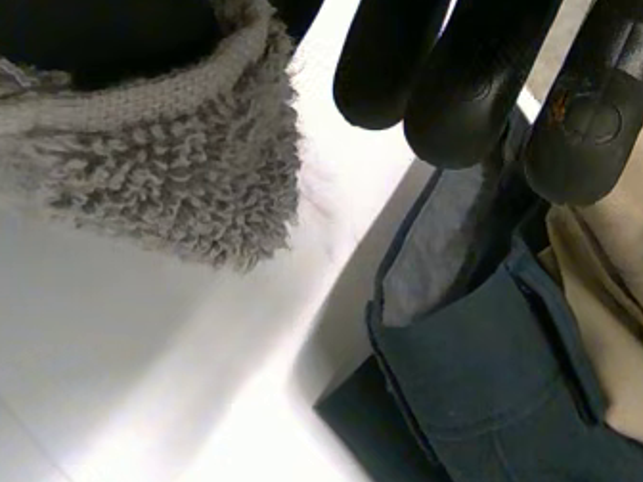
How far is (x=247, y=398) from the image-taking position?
0.235 metres

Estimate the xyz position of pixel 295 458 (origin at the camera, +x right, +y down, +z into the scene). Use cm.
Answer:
(-0.8, 6.7, 23.8)

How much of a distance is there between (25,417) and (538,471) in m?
0.136

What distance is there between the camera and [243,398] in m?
0.234

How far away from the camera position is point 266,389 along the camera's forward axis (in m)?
0.242

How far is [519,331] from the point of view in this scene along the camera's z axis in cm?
20.7

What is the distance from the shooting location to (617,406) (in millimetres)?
223

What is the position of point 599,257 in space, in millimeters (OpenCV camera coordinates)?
(83, 5, 222)

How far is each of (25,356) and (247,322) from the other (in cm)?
7.9

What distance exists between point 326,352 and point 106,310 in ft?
0.290

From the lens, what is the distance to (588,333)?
0.748ft

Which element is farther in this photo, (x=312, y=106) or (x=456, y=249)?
(x=312, y=106)

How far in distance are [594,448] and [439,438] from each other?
4.6 cm

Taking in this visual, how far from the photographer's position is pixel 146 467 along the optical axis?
199 mm

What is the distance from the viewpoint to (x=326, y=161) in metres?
0.329

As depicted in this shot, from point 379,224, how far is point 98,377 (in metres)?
0.168

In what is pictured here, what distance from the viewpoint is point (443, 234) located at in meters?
0.270

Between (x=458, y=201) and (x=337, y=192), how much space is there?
6.0 cm

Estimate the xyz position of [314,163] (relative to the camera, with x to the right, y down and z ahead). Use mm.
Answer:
(-3, -33, 322)
